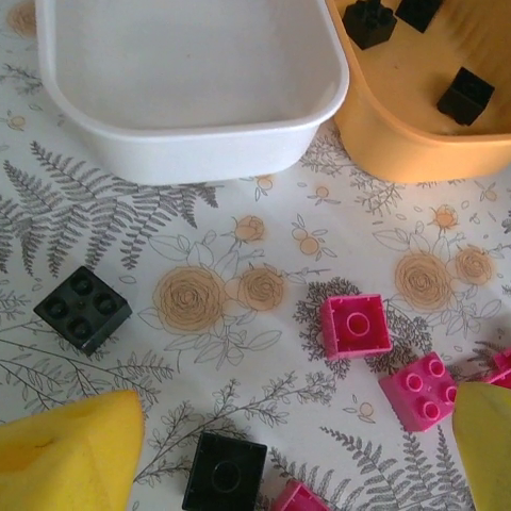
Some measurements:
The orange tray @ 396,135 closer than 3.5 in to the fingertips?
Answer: no
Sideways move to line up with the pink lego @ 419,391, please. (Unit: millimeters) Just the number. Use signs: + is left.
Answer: -67
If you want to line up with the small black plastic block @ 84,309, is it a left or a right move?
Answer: left
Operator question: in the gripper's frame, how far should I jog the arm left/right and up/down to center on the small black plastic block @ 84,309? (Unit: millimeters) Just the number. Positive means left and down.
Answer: (103, 40)
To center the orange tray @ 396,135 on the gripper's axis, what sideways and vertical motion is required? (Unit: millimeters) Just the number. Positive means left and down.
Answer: (-59, -30)
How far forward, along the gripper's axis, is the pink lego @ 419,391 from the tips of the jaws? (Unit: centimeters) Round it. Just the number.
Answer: 10
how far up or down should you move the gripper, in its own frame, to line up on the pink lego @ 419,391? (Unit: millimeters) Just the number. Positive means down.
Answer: 88
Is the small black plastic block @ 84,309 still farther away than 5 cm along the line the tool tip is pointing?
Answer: yes
